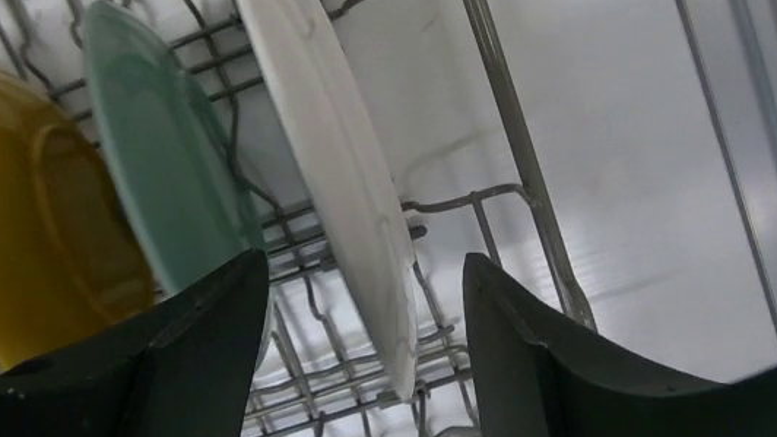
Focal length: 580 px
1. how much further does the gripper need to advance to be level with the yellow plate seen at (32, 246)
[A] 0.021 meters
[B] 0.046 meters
[A] 0.021 meters
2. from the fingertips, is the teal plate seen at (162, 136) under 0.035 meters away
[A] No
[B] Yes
[A] No
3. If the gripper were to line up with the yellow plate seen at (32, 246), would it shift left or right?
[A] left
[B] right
[A] left
